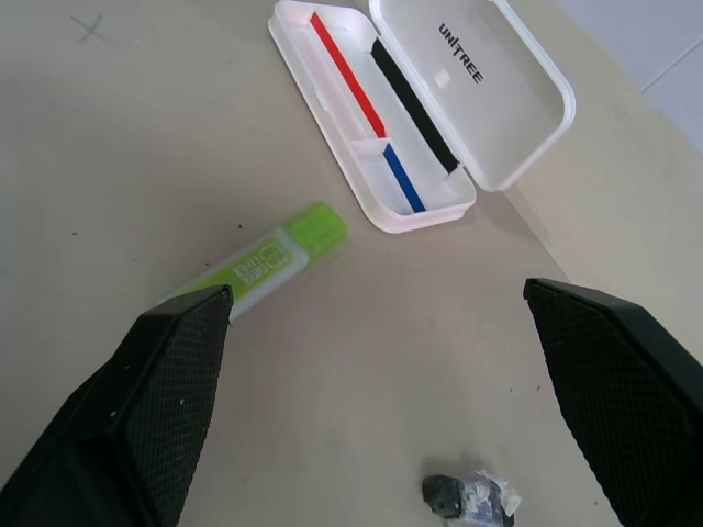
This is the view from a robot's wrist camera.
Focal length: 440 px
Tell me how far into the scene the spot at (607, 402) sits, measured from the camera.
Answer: 2.8 inches.
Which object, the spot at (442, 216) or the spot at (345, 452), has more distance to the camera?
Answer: The spot at (442, 216).
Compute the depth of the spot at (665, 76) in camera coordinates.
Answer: 21.6 inches.
